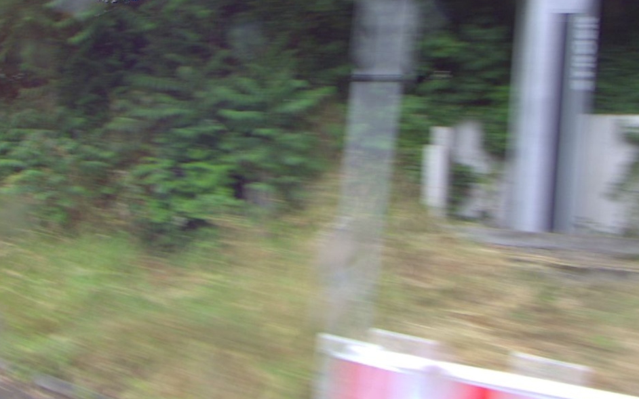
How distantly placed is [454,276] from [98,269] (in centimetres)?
327

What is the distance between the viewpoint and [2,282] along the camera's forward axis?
5.05 m

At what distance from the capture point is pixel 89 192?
7.86 metres

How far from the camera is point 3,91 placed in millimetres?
11811

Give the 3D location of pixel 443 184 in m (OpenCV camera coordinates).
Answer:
(1.25, -0.15, 7.22)

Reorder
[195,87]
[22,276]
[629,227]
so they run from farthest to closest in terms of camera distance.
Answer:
[195,87], [629,227], [22,276]

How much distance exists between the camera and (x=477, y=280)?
6150 millimetres

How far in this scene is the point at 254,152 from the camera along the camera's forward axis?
301 inches

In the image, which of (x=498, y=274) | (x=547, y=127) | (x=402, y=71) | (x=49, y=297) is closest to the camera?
(x=402, y=71)

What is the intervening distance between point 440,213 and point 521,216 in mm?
785

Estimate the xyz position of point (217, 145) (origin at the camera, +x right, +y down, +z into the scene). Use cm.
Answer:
(-121, -61, 779)

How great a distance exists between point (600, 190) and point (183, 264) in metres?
4.56

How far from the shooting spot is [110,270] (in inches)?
237

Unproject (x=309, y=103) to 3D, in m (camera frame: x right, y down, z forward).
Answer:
(-0.13, -0.99, 7.26)

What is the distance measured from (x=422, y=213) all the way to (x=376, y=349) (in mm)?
2588

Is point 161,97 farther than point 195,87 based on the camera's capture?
Yes

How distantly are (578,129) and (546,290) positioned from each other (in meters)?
1.84

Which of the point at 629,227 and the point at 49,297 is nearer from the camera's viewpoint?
the point at 49,297

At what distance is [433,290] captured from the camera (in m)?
5.93

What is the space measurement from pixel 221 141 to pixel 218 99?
533mm

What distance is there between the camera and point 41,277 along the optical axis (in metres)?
5.65

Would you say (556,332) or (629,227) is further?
(629,227)

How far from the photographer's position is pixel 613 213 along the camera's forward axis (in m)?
7.68
